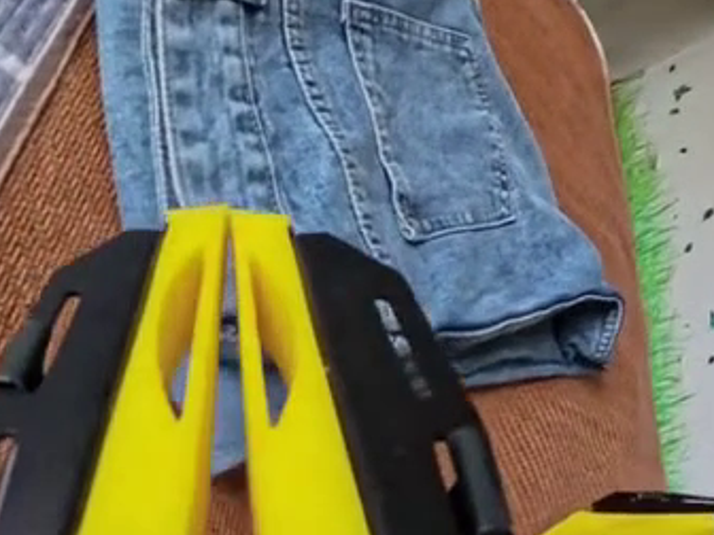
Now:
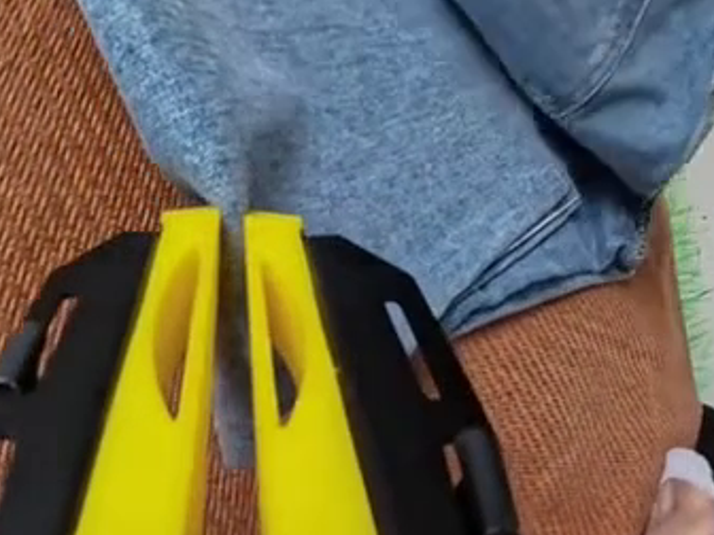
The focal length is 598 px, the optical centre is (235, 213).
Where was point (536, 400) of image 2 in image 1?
[512, 459]
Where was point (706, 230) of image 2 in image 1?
[688, 339]
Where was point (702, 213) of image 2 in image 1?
[684, 322]
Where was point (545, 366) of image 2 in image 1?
[521, 431]
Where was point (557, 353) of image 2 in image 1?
[533, 421]
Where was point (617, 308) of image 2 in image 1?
[590, 389]
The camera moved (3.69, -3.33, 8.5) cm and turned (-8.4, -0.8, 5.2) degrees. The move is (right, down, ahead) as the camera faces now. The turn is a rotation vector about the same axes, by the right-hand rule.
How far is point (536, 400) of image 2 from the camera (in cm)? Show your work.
Same point in image 1: (512, 459)
Lens distortion: too large to triangulate
Estimated depth ≈ 57.7 cm
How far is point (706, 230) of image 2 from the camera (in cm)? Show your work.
Same point in image 1: (688, 339)
Lens distortion: too large to triangulate
Estimated depth ≈ 217.6 cm
